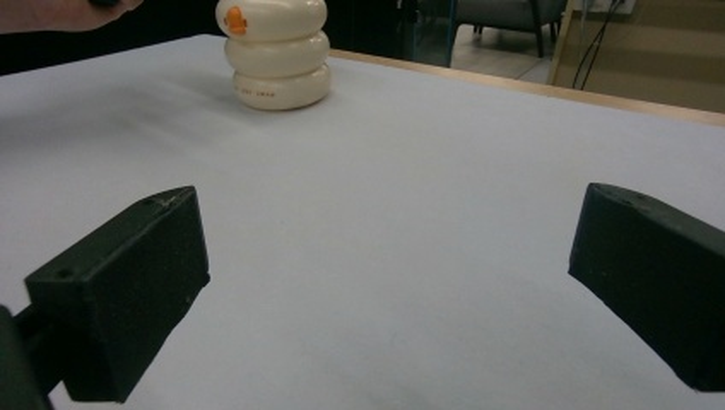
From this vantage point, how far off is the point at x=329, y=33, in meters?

1.392 meters

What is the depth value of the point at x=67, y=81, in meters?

0.469 meters

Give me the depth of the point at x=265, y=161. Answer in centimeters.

29.0 centimeters

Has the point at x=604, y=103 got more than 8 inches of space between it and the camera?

yep

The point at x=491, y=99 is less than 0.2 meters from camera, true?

nope

